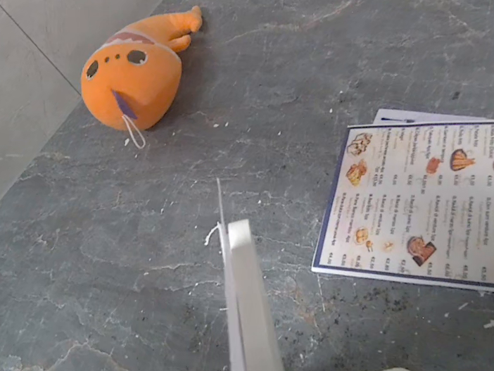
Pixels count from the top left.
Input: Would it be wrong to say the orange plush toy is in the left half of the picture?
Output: No
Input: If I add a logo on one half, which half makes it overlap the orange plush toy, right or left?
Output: Left
